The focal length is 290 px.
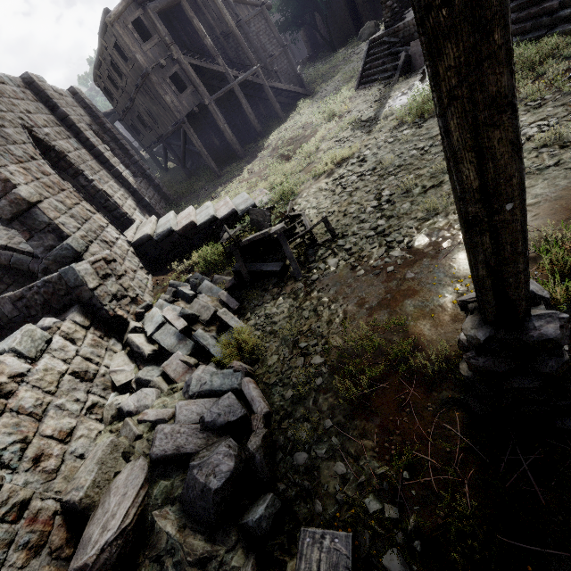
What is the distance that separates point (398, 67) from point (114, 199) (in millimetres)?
13434

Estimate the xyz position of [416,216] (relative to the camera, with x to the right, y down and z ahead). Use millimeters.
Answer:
(2516, -1331, 5496)

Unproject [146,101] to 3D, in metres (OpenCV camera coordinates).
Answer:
(-9.10, -12.09, 18.73)

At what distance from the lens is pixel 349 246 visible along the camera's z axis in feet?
19.2

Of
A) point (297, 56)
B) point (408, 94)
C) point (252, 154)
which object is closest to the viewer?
point (408, 94)

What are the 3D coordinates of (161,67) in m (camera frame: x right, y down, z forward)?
(-7.28, -12.76, 16.70)

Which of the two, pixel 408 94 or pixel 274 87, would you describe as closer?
pixel 408 94

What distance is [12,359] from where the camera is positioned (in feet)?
13.8

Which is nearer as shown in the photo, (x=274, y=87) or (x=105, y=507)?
(x=105, y=507)

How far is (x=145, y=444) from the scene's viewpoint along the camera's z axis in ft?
12.8

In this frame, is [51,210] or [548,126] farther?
[51,210]

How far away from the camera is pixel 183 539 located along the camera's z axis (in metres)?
3.02

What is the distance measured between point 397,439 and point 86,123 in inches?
723

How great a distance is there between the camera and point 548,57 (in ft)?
23.0

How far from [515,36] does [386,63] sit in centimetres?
678

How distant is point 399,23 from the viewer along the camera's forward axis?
43.0 ft

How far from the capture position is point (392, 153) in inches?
314

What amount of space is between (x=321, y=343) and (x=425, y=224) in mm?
2925

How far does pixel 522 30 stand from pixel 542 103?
447 cm

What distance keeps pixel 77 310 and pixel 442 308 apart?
664 cm

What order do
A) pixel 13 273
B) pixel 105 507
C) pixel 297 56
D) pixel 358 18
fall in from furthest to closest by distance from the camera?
pixel 297 56 > pixel 358 18 > pixel 13 273 > pixel 105 507

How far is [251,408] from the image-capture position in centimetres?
437

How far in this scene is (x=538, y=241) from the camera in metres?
3.79
